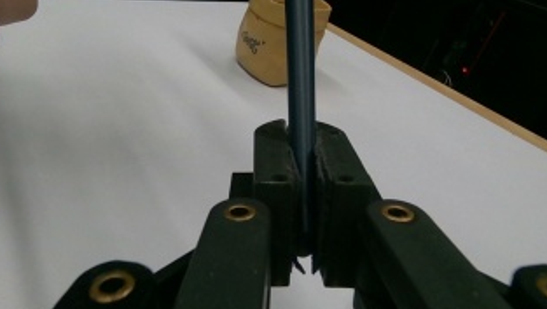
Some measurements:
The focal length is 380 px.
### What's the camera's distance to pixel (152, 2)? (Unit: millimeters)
476 millimeters or so.

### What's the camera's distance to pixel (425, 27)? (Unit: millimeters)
1438 millimeters or so.

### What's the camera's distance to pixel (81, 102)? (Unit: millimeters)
263 millimeters or so.

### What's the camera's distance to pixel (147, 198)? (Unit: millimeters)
205 millimeters or so.

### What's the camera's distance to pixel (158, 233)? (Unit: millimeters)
188 millimeters or so.

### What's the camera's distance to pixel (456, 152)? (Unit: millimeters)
333 millimeters or so.

